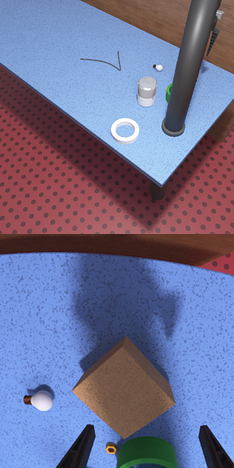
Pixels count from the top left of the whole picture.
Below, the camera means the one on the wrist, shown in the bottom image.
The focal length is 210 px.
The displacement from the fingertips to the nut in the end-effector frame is 2.3 inches to the left, 5.7 inches down and 4.9 inches forward.
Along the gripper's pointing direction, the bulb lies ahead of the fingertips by 4.1 inches.
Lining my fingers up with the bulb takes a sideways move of 5.7 inches to the left.
